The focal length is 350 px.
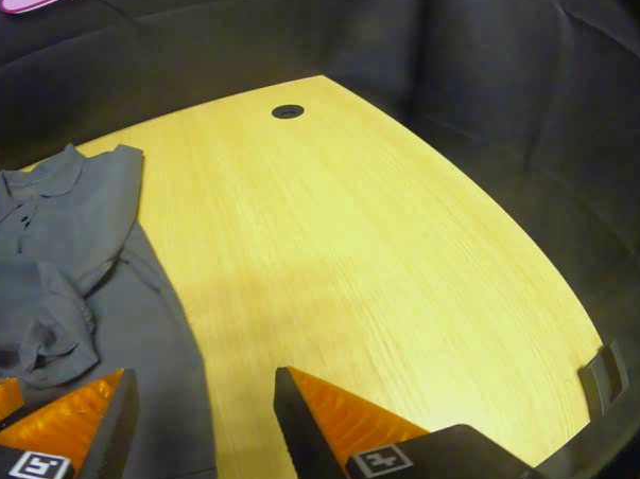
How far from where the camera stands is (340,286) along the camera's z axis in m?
0.275

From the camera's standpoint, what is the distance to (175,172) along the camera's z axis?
0.409 meters

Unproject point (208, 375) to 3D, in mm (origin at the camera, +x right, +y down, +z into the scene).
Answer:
(-73, 113, 219)

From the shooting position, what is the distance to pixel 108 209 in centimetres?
32.3

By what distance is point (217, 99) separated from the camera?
0.575m

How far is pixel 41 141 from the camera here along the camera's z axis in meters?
0.442

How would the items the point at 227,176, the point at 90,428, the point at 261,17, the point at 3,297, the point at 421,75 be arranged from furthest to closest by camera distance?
the point at 421,75, the point at 261,17, the point at 227,176, the point at 3,297, the point at 90,428

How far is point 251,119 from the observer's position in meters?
0.503

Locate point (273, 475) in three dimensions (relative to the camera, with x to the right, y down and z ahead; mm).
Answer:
(-11, 168, 168)

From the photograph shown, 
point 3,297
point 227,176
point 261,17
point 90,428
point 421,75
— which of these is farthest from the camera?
point 421,75

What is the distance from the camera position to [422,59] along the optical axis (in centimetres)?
58.6

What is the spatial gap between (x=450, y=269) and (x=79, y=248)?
1.178 ft

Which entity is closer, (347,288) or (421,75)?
(347,288)

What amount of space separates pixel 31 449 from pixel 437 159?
0.441 m

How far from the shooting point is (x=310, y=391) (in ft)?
0.419

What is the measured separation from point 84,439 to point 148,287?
0.224m

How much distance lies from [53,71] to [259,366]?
1.820ft

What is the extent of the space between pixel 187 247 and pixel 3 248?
0.293 m

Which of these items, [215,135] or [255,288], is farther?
[215,135]

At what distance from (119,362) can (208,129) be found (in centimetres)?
41.2

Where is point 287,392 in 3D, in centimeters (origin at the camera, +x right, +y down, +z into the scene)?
(-0.9, 7.6, 13.7)

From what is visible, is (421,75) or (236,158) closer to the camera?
(236,158)

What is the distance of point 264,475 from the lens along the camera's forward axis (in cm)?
16.8
